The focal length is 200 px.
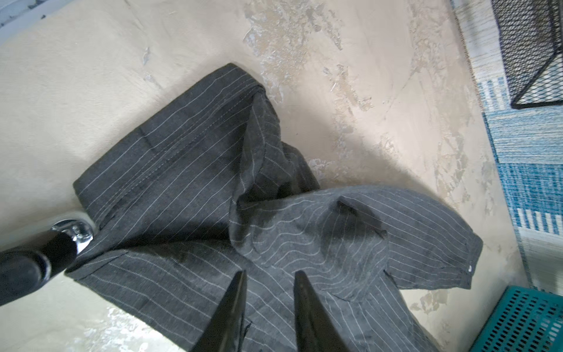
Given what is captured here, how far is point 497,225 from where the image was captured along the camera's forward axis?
17.69 inches

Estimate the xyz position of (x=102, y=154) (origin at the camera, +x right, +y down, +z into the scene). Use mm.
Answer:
(-142, -12, 166)

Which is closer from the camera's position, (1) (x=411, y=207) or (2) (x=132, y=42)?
(2) (x=132, y=42)

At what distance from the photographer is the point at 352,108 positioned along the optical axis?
0.262 metres

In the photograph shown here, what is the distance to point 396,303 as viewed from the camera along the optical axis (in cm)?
28.7

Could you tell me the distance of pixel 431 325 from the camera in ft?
1.258

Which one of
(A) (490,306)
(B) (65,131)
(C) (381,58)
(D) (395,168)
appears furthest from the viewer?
(A) (490,306)

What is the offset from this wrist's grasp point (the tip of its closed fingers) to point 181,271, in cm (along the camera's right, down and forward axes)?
(-7.6, 3.0, 7.5)

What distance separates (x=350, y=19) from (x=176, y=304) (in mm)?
355

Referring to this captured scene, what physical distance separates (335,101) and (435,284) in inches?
14.45

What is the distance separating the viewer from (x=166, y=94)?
0.180m

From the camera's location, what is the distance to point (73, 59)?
154 millimetres

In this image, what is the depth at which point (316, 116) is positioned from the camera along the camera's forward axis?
242mm

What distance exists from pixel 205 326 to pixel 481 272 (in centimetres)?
59.7

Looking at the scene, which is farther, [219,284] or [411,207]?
[411,207]

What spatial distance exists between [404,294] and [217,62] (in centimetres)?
43.9

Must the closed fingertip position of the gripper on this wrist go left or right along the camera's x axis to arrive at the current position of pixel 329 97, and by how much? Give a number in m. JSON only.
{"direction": "right", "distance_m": 0.074}

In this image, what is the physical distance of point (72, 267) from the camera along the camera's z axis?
0.508ft

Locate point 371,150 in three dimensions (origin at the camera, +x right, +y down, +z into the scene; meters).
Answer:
(0.145, -0.027, 0.282)

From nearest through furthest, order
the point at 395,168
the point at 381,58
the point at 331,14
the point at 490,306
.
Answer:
the point at 331,14 → the point at 381,58 → the point at 395,168 → the point at 490,306

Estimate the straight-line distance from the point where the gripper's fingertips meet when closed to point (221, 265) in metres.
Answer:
0.102

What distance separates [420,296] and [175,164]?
0.460m

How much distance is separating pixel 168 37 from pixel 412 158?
0.363 meters

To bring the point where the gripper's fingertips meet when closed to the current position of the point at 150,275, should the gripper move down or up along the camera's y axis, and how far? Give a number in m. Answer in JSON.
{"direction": "down", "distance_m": 0.035}

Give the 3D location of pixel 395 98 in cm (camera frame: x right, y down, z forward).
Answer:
(18.5, -10.0, 29.1)

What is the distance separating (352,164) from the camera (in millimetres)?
271
